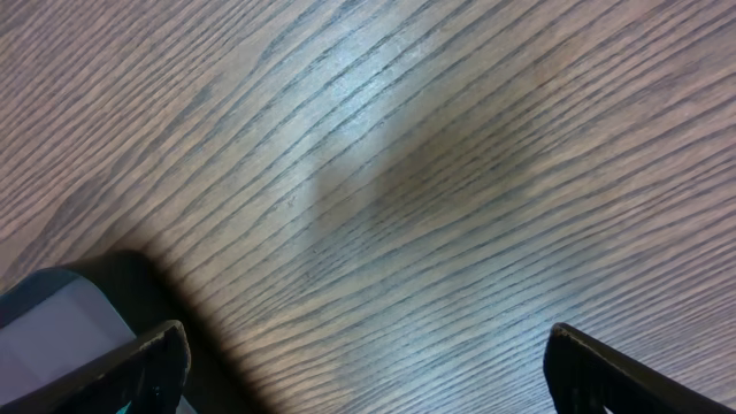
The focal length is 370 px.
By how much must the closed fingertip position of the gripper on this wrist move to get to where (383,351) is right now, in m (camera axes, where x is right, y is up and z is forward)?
(0.011, -0.049, 0.119)

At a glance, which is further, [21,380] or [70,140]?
[21,380]

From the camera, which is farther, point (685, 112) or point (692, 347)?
point (692, 347)

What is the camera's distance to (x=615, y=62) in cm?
16.5

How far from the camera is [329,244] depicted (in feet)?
0.659

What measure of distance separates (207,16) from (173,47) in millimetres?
24

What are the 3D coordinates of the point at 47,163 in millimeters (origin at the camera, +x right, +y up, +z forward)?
(-177, 23, 206)

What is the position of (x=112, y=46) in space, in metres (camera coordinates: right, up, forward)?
(-0.127, 0.080, 0.186)

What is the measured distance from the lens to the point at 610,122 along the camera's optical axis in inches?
6.77

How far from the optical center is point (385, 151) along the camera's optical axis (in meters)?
0.185

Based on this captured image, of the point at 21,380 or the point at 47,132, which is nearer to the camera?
the point at 47,132

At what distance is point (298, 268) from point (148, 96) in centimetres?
11.9

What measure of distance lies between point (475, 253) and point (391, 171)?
6.1 cm

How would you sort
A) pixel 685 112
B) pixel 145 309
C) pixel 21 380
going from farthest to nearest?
pixel 21 380
pixel 145 309
pixel 685 112

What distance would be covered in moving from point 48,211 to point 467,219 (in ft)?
0.774

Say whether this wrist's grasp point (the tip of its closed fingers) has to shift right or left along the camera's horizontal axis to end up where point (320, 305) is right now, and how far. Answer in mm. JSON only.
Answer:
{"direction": "left", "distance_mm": 25}

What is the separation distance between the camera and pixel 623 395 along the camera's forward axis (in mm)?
67

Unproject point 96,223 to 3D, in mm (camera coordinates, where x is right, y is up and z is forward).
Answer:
(-154, -10, 212)

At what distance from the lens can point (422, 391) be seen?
218 mm

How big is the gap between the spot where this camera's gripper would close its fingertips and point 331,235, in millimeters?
108

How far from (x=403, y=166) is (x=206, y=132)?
0.337 feet

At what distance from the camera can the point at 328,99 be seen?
0.182m

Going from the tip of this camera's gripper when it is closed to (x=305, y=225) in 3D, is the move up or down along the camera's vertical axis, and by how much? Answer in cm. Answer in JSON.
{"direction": "up", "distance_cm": 2.4}

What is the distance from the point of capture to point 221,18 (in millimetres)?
178

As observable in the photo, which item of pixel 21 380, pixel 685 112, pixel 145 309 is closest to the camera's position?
pixel 685 112

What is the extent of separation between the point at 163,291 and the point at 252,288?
0.051 metres

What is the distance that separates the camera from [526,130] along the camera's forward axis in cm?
17.6
